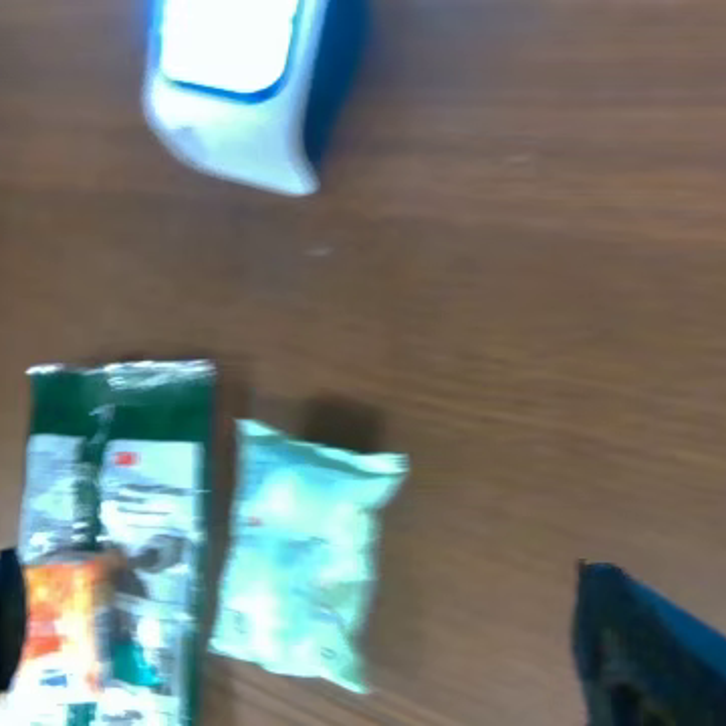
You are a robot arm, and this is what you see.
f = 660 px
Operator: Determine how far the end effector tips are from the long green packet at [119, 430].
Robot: 30.1 cm.
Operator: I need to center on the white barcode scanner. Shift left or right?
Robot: Left.
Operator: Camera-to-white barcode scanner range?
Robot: 30.8 cm.
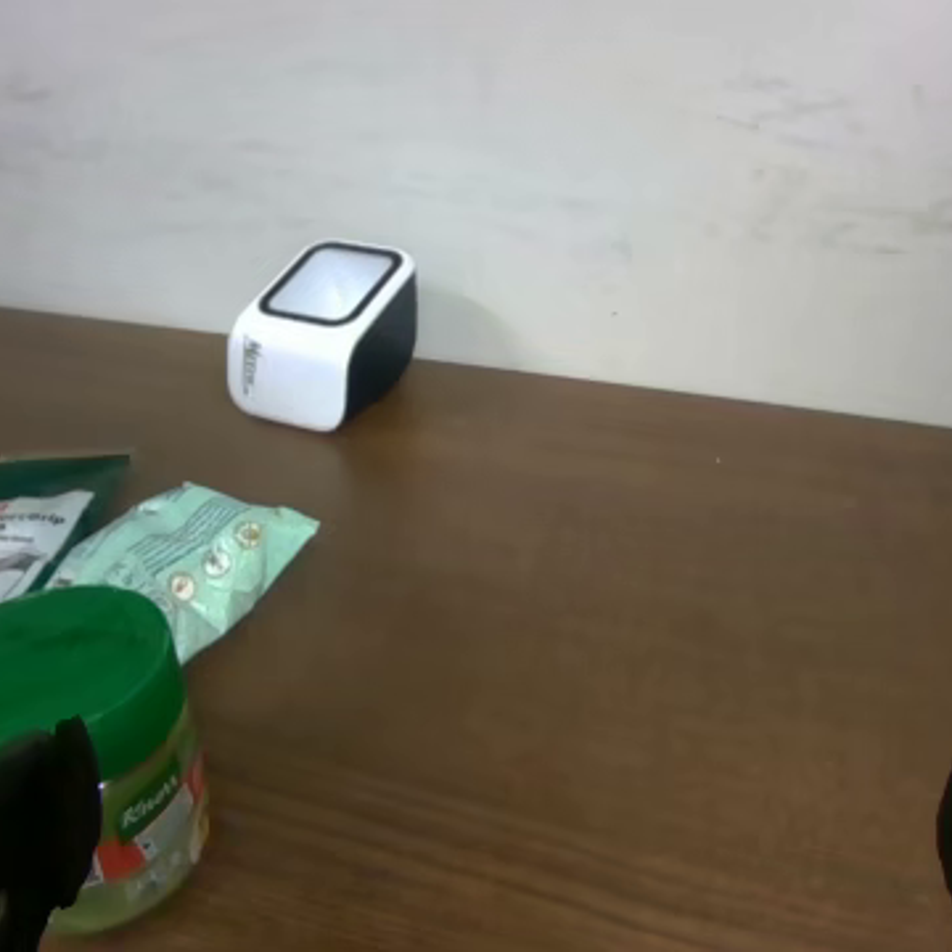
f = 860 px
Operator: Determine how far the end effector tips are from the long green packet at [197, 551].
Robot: 28.6 cm.
